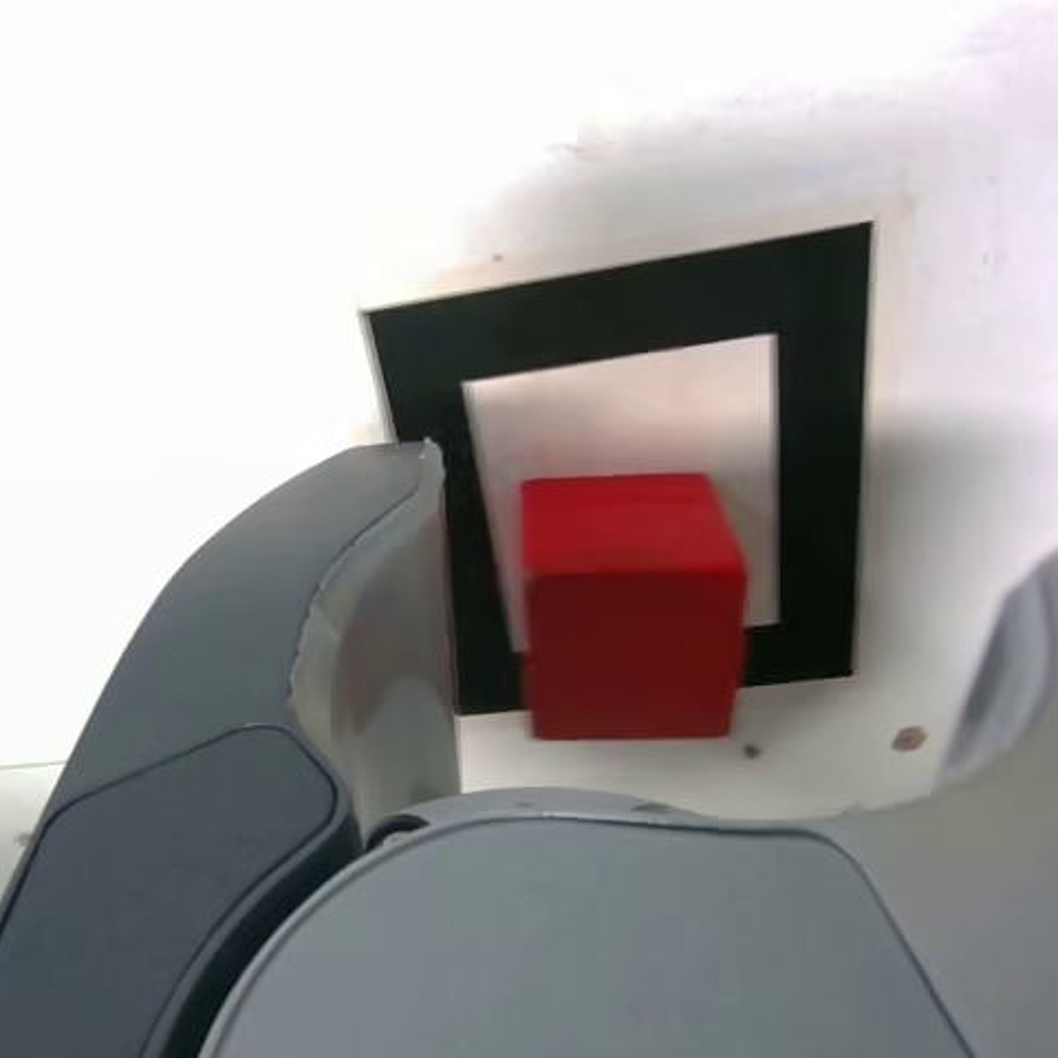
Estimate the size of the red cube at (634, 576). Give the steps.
Actual size ~ 5.3 cm
Edges: (632, 477), (638, 737)
Apparent size = sqrt((638 - 632)**2 + (737 - 477)**2) = 260 px
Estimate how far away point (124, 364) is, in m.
0.183
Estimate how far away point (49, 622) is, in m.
0.219
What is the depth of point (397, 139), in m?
0.157
